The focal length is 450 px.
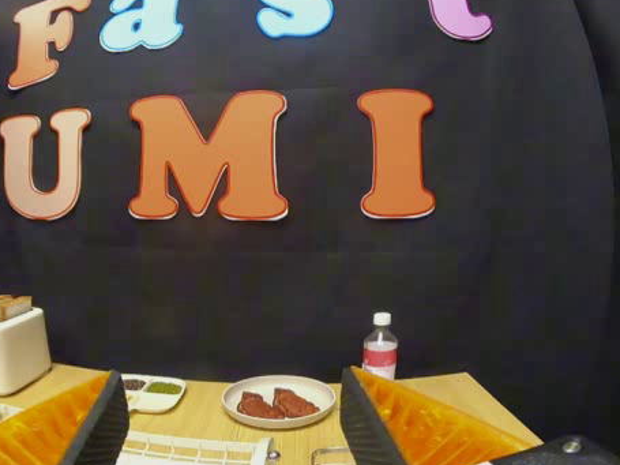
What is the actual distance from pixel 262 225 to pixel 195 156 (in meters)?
0.21

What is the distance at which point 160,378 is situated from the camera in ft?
2.56

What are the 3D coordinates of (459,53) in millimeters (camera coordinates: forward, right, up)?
(877, 349, 436)

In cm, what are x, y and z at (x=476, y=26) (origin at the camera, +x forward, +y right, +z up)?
(87.9, 40.8, 52.2)

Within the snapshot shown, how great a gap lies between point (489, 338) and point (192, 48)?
0.97 m

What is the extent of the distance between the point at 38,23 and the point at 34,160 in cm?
45.4

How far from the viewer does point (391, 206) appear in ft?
2.88

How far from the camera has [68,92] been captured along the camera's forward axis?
0.89m

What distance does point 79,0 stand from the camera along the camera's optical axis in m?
0.90

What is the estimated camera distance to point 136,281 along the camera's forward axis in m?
0.89

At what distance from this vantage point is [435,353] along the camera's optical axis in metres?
0.89

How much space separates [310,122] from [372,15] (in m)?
0.33

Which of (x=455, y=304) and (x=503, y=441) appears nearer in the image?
(x=503, y=441)

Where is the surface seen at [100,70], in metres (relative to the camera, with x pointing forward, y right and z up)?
(0.891, -0.480, 0.433)

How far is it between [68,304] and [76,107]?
52.9 cm

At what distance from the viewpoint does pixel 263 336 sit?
0.88m

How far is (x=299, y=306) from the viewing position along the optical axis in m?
0.88

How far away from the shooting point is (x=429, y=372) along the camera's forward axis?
0.89m

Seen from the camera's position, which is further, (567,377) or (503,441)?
(567,377)

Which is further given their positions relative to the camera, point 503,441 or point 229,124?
point 229,124

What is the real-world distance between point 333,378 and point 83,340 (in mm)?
556
